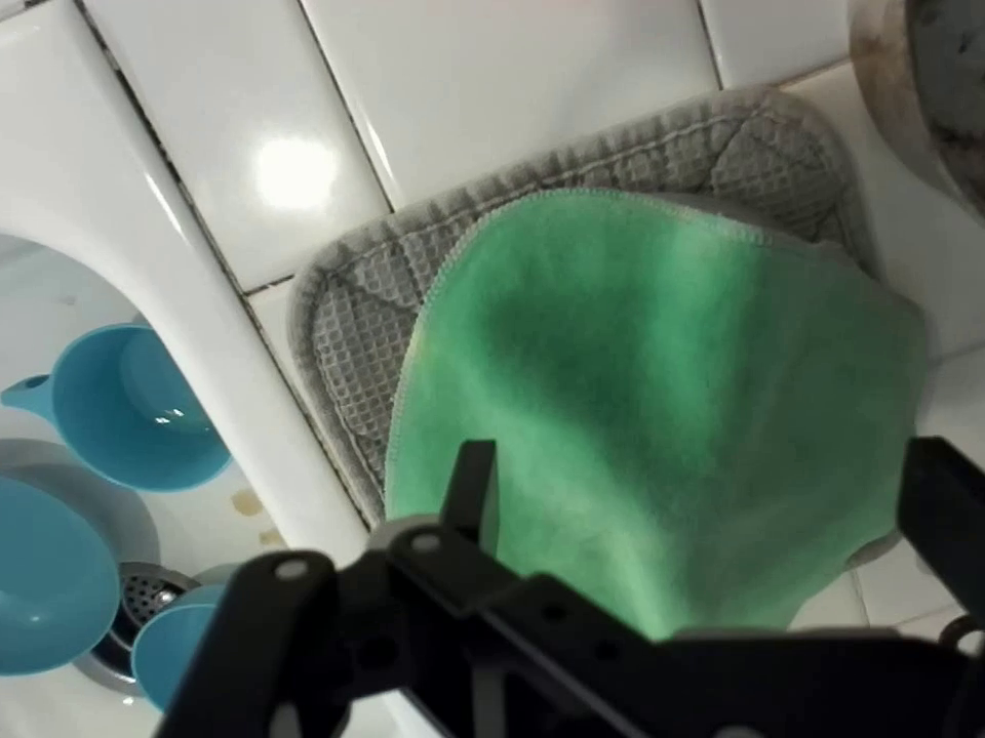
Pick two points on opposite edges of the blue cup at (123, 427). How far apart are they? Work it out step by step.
Actual span ≈ 8.9 cm
Edge pixels: (67, 349), (169, 491)
Apparent span = √((169 - 67)² + (491 - 349)²) = 175 px
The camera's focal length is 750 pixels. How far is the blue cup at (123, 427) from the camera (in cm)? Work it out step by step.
Distance from the camera = focal length × actual span / apparent span = 750 × 8.9 / 175 = 38.1 cm
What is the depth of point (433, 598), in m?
0.10
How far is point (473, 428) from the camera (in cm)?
22.3
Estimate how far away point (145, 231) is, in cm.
23.2
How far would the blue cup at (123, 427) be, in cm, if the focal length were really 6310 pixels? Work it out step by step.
Distance from the camera = focal length × actual span / apparent span = 6310 × 8.9 / 175 = 320.9 cm
